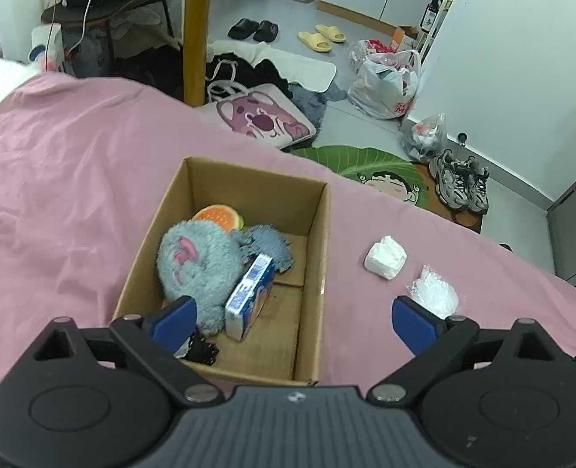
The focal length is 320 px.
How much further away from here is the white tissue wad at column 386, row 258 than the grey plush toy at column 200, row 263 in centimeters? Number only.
8.5
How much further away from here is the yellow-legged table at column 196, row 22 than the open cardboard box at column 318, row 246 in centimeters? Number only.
45.6
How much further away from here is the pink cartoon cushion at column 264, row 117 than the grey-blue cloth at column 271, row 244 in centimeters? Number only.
68.4
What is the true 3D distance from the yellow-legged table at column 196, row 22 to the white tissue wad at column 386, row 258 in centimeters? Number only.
83.0
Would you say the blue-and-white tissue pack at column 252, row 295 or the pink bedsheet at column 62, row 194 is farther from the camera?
pink bedsheet
